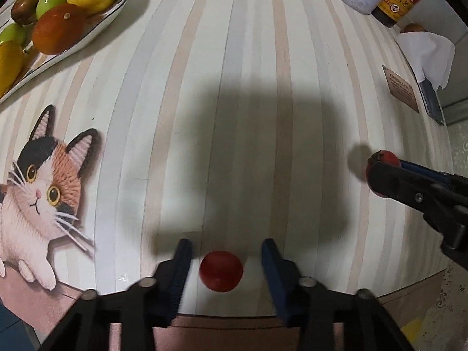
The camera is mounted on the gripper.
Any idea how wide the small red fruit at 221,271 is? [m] I'd estimate 0.026 metres.
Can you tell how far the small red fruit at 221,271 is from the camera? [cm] Estimated at 11.0 centimetres.
